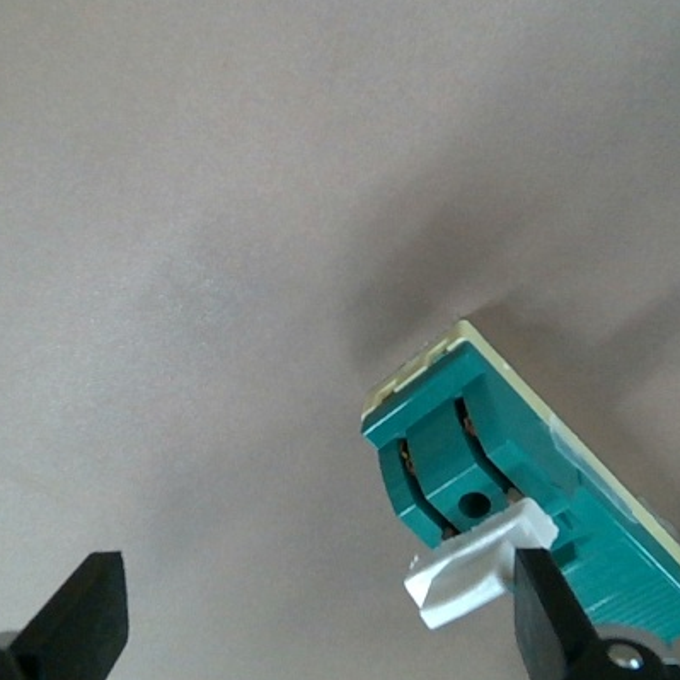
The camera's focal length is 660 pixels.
Q1. Looking at the image, is the lever at <471, 575> situated on the gripper's left or right?
A1. Right

